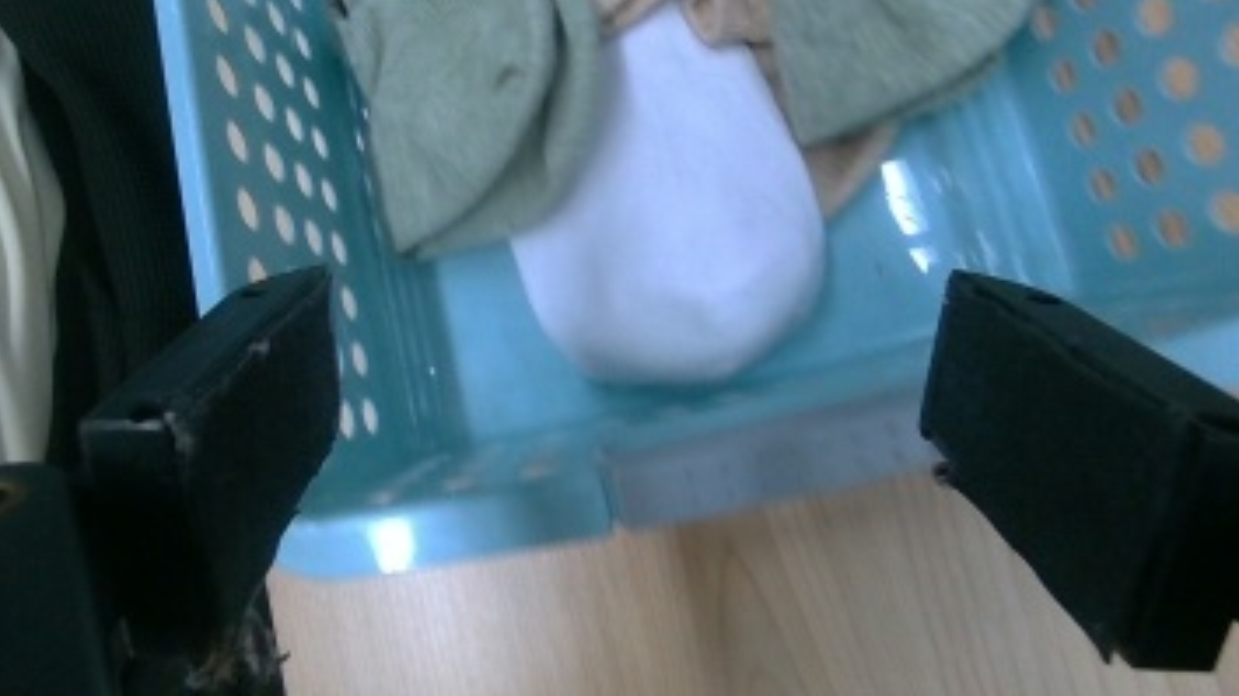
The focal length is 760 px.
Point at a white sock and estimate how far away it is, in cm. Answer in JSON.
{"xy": [673, 260], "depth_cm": 19.3}
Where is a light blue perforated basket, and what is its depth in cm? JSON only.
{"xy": [1100, 183], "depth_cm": 18.9}
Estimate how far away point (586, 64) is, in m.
0.18
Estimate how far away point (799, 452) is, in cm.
12.8
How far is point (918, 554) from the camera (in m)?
0.20
